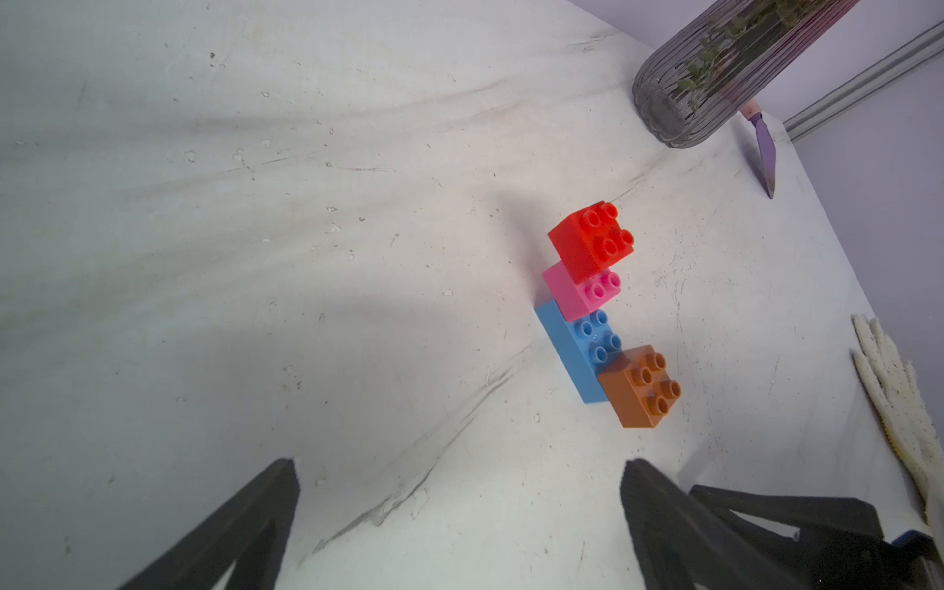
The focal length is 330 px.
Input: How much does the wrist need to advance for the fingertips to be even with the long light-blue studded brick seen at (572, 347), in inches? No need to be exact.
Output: about 4 in
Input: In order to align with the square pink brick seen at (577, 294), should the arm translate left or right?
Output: right
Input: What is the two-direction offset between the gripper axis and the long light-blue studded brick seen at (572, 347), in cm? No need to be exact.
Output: 6 cm to the right / 3 cm down
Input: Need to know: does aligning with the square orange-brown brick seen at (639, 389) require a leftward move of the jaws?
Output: no
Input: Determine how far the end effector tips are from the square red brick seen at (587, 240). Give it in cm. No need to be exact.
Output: about 12 cm
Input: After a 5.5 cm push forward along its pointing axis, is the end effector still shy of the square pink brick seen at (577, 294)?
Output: yes
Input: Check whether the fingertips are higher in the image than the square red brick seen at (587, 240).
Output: no
